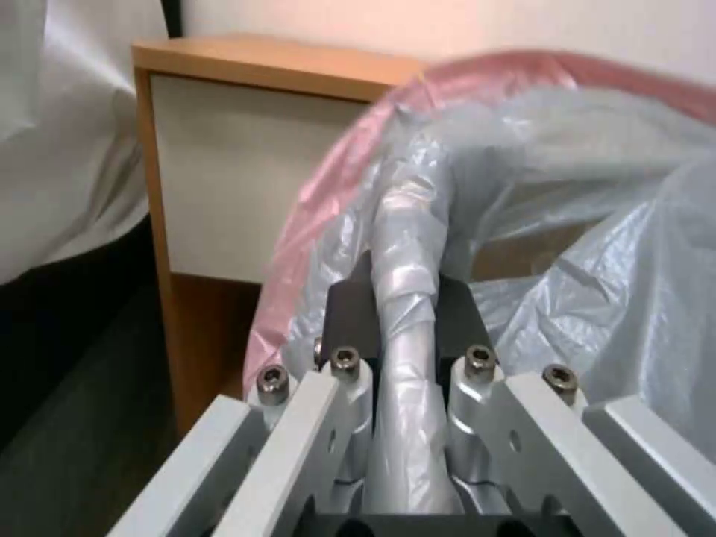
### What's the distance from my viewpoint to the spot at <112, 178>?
0.373 m

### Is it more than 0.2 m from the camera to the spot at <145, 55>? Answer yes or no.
yes

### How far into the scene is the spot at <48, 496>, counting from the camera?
0.414 m

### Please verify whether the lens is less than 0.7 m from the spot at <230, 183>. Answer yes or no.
yes

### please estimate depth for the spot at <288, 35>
0.600 m

